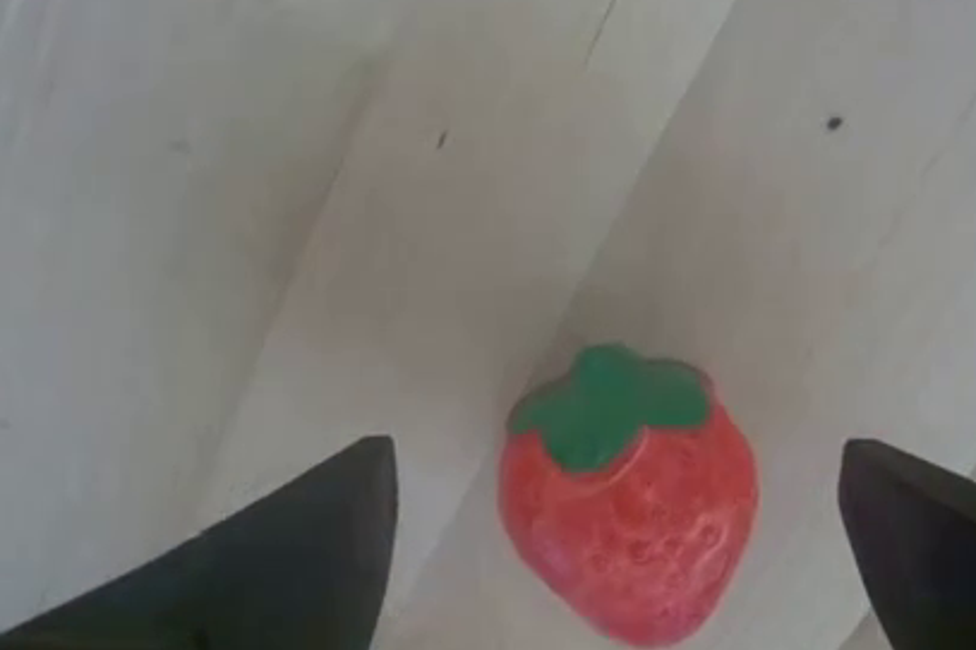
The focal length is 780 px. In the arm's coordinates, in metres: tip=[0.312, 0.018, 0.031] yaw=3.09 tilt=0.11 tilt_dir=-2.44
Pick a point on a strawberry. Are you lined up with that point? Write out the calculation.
Strawberry: pixel (624, 461)
Where the gripper would land: (601, 476)
Gap right in the picture ≈ 0.004 m
Gap up in the picture ≈ 0.001 m
Picture right, in the arm's axes = (cos(yaw), sin(yaw)) = (cos(3.09), sin(3.09)) = (-0.999, 0.052)
Picture up, in the arm's axes = (-sin(yaw), cos(yaw)) = (-0.052, -0.999)
Move = gap right · picture right + gap up · picture up = 0.004 · (-0.999, 0.052) + 0.001 · (-0.052, -0.999) = (-0.004, -0.001) m
New position = tip + move = (0.312, 0.018) + (-0.004, -0.001) = (0.308, 0.017) m
Distance to move = √((-0.004)² + (-0.001)²) = 0.004 m
Lined up (within 0.02 m)? 0.004 < 0.02, so yes
